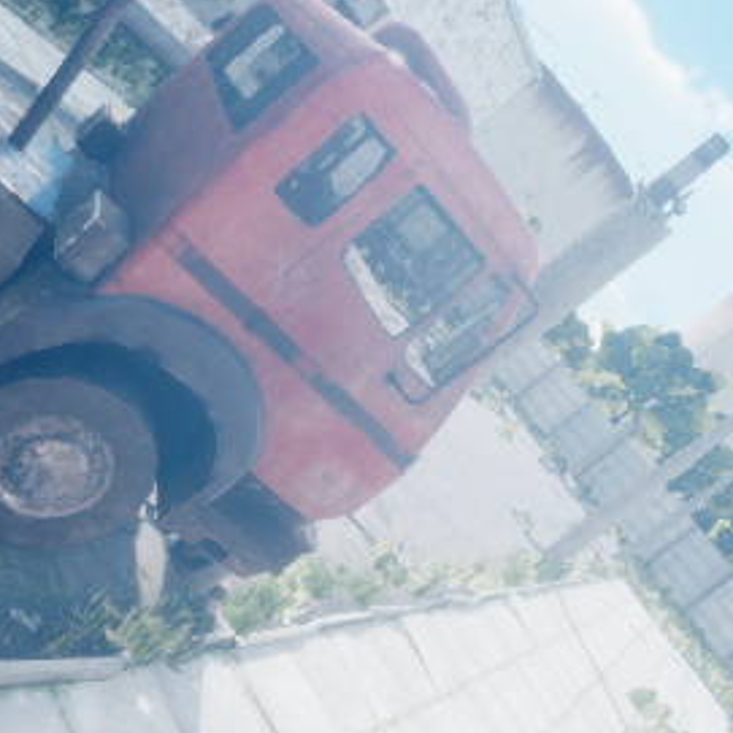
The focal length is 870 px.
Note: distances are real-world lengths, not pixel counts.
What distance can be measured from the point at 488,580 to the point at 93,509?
34.0 ft

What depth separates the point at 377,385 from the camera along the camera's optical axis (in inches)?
208

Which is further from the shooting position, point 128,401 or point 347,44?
point 128,401

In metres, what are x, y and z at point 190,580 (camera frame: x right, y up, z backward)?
(-1.41, -1.66, -7.02)

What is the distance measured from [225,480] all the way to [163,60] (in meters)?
17.5

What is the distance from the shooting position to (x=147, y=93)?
19.4 m

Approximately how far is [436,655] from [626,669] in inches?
510

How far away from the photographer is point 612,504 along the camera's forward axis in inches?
857

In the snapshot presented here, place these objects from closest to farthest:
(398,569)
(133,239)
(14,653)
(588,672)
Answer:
(133,239) < (14,653) < (398,569) < (588,672)

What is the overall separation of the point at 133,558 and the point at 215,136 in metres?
3.41

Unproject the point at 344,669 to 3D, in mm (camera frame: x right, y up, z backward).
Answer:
(-230, -2825, -8543)

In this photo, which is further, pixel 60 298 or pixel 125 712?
pixel 125 712

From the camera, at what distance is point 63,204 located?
536cm

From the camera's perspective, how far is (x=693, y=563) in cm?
4907

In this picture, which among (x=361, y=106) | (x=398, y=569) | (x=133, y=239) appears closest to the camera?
(x=361, y=106)

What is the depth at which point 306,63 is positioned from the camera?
22.8 ft

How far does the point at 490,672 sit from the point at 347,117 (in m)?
9.92

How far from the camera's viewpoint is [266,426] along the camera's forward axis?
525cm

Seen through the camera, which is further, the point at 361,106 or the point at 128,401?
the point at 128,401

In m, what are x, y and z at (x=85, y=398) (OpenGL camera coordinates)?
(-1.63, -0.17, -4.94)

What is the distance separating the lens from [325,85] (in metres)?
4.31

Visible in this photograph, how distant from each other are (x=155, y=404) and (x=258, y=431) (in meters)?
0.79

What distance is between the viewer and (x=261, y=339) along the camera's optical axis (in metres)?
4.93
